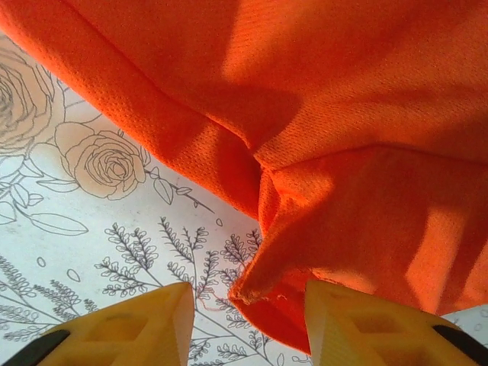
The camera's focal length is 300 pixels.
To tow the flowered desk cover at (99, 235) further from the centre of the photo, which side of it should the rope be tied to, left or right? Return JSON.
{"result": "left"}

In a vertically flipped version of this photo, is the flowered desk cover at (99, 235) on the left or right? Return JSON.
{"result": "left"}

